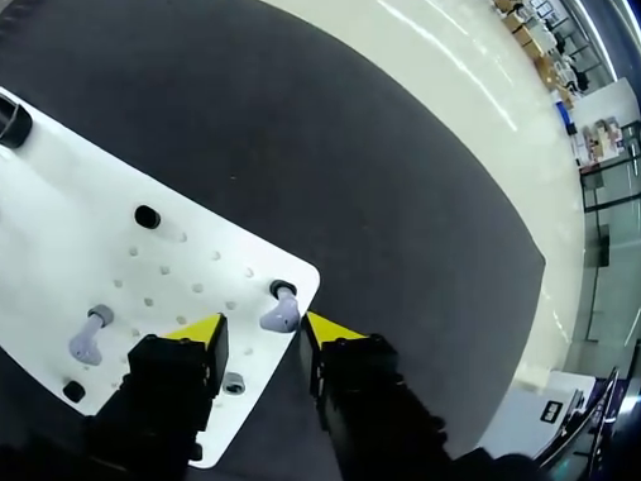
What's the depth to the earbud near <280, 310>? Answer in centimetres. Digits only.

11.3

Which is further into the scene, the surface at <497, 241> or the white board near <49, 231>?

surface at <497, 241>

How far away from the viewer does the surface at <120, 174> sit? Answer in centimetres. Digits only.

11.2

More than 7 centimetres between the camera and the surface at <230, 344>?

yes

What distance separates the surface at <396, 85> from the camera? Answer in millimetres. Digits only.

204

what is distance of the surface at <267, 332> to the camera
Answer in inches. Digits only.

5.5

